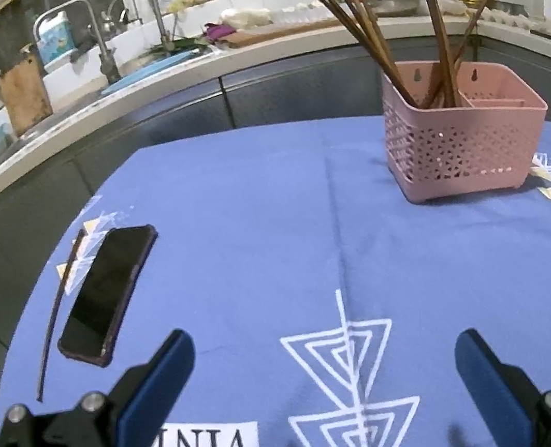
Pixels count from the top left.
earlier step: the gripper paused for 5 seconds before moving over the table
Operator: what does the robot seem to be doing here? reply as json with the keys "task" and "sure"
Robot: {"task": "possibly picking up the thin stick on the table to put it in the holder", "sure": false}
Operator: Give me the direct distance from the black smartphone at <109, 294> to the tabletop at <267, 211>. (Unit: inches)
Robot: 7.4 in
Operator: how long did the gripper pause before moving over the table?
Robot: it paused for 5 seconds.
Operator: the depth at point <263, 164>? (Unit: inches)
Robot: 16.3 in
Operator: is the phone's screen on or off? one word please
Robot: off
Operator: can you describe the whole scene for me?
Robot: a gripper with two dark fingers is over a table covered in a blue cloth with white triangle designs. a phone and a thin dark stick lie on the left, and a pink holder with brown sticks in it stands at the back right. behind the table there's a curved kitchen counter with a faucet and some clutter on it.
